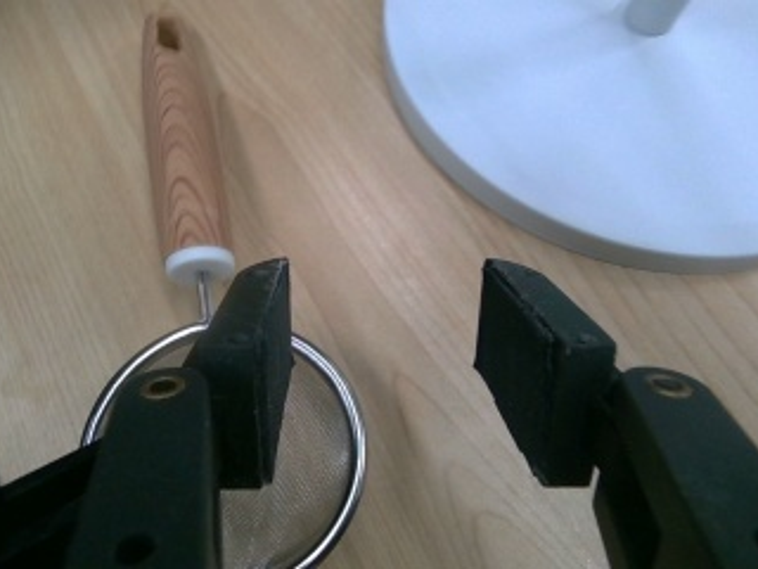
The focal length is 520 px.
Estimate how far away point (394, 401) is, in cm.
15.8
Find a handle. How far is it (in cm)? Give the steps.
Pixel: (185, 160)
Edges: (147, 152), (215, 144)
Span in the image = √((215 − 147)² + (152 − 144)²) = 68 px
Physical span ≈ 2.2 cm
Distance from the camera = focal length × physical span / span in the image = 520 × 2.2 / 68 = 16.8 cm
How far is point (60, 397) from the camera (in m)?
0.160
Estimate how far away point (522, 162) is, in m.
0.178
